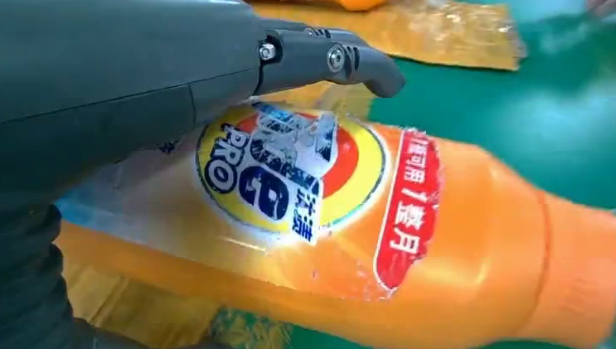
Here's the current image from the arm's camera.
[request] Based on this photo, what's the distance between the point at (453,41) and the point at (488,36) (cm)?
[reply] about 3.3 cm
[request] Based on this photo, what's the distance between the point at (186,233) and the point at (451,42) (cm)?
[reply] about 27.4 cm
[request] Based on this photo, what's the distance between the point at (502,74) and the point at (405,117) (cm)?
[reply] about 10.0 cm
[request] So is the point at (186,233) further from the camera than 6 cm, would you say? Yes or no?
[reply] yes
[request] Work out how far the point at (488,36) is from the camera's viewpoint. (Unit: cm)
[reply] about 30.6 cm
